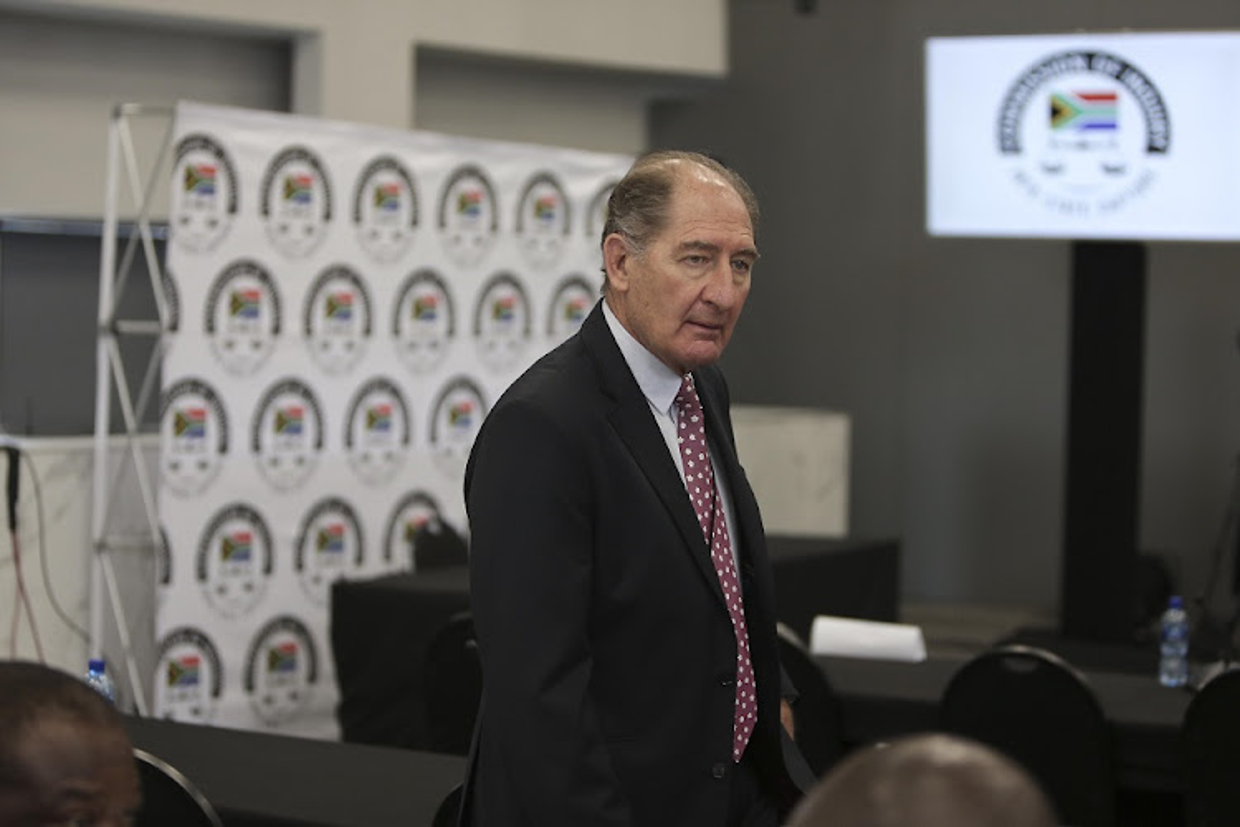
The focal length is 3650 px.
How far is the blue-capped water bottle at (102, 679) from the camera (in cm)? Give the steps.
Edge pixels: (93, 658), (109, 700)
Physical span ≈ 8.9 cm
Span in the image = sqrt((109 - 93)^2 + (700 - 658)^2) = 45 px
Depth = focal length * physical span / span in the image = 3650 * 8.9 / 45 = 721.9 cm
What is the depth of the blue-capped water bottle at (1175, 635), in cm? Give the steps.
Edge pixels: (1174, 595), (1173, 687)
Physical span ≈ 22.8 cm
Span in the image = sqrt((1174 - 1173)^2 + (687 - 595)^2) = 92 px
Depth = focal length * physical span / span in the image = 3650 * 22.8 / 92 = 904.6 cm
